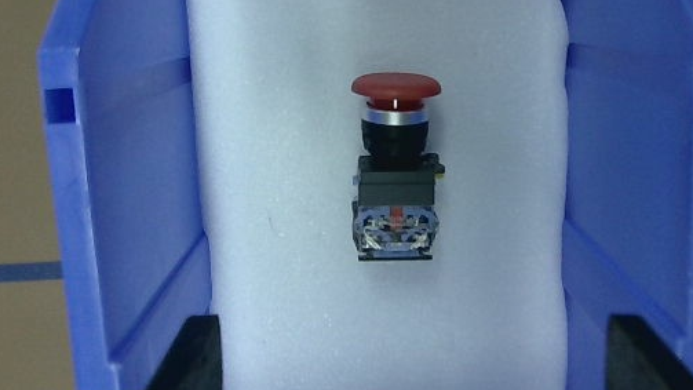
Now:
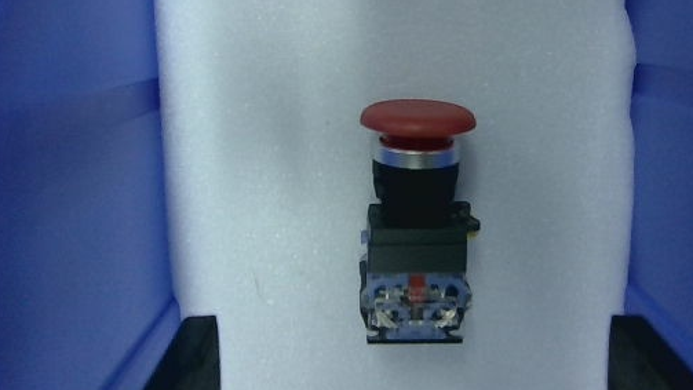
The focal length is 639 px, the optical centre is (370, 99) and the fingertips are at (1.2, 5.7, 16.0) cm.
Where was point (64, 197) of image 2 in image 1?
[133, 143]
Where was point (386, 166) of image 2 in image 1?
[372, 123]
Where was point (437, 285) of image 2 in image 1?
[412, 215]
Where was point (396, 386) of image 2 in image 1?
[381, 298]
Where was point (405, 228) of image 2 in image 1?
[387, 171]
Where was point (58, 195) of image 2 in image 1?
[129, 141]
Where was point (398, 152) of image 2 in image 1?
[381, 112]
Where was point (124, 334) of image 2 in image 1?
[169, 256]
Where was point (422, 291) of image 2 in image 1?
[400, 220]
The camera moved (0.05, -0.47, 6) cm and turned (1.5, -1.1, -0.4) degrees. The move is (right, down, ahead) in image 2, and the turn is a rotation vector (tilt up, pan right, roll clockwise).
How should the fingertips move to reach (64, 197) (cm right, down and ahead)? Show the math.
Same point in image 1: (133, 143)
Lens distortion: small
With the camera's turn undone = (133, 143) rotated by (-1.5, 1.1, 0.4) degrees = (146, 158)
Disparity in x = 146 - 64 = 82 px
Pixels from centre = 146 - 370 = -224 px
Depth = (focal length × move right - pixels from centre × move ahead) / disparity = (639 × 0.05 - (-224) × 6) / 82 = (31.95 - (-1344)) / 82 = 1375.95 / 82 = 16.8 cm
Right of the camera = (x - centre x) × depth / focal length = (64 - 370) × 16.8 / 639 = -8.0 cm
Down from the camera = (y - centre y) × depth / focal length = (197 - 99) × 16.8 / 639 = 2.6 cm
Offset = (right, down, depth) - fingertips = (-8.0, 2.6, 16.8) - (1.2, 5.7, 16.0) = (-9.2, -3.1, 0.8) cm
Would the fingertips close on that exact spot? no
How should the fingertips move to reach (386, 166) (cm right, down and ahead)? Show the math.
Same point in image 1: (372, 123)
Lens distortion: small
With the camera's turn undone = (372, 123) rotated by (-1.5, 1.1, 0.4) degrees = (384, 140)
Disparity in y = 140 - 166 = -26 px
Pixels from centre = 140 - 99 = 41 px
Depth = (focal length × move down - pixels from centre × move ahead) / disparity = (639 × (-0.47) - 41 × 6) / (-26) = (-300.33 - 246) / (-26) = -546.33 / (-26) = 21.0 cm
Right of the camera = (x - centre x) × depth / focal length = (386 - 370) × 21.0 / 639 = 0.5 cm
Down from the camera = (y - centre y) × depth / focal length = (166 - 99) × 21.0 / 639 = 2.2 cm
Offset = (right, down, depth) - fingertips = (0.5, 2.2, 21.0) - (1.2, 5.7, 16.0) = (-0.7, -3.5, 5.0) cm
Would the fingertips close on that exact spot? no
